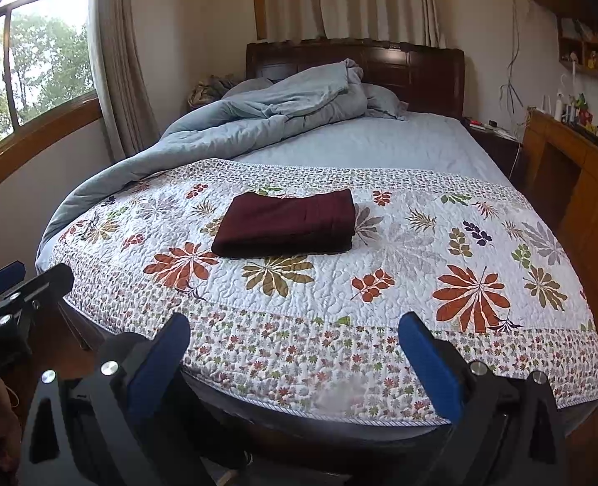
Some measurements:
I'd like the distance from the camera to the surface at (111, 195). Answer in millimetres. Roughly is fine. Around 817 millimetres
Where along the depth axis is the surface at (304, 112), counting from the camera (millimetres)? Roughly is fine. Around 1189 millimetres
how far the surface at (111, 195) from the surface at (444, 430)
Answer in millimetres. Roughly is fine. Around 1217 millimetres
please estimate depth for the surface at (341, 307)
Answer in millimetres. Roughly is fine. Around 418 millimetres
